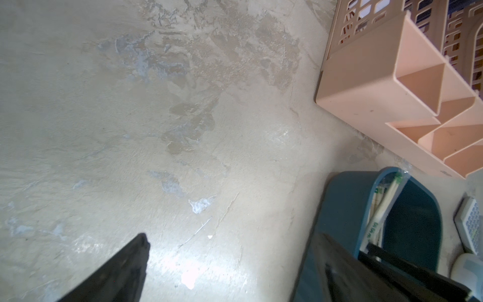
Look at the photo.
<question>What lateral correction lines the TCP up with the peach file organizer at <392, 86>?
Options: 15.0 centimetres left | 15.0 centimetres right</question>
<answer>15.0 centimetres right</answer>
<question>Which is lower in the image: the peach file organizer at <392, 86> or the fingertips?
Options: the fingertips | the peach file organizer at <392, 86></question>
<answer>the fingertips</answer>
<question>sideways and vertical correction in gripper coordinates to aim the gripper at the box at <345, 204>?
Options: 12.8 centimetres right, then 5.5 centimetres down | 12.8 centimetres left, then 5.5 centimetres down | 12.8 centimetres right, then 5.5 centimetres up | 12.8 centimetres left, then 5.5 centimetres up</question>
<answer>12.8 centimetres right, then 5.5 centimetres down</answer>
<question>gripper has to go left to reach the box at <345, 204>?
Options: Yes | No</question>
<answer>No</answer>
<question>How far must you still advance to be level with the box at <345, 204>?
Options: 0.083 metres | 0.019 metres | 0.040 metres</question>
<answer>0.083 metres</answer>
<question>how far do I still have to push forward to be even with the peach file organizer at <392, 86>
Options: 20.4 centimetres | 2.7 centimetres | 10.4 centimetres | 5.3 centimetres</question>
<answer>10.4 centimetres</answer>
